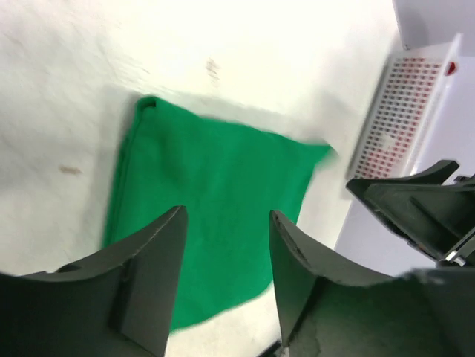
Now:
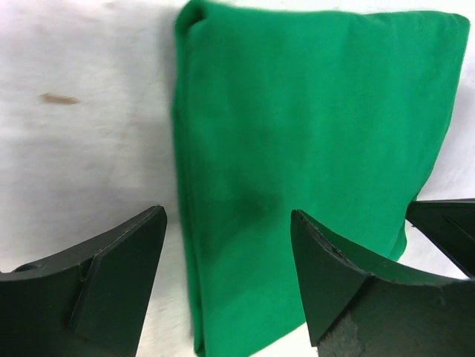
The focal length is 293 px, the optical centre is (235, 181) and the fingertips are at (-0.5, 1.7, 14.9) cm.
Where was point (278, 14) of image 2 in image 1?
[199, 119]
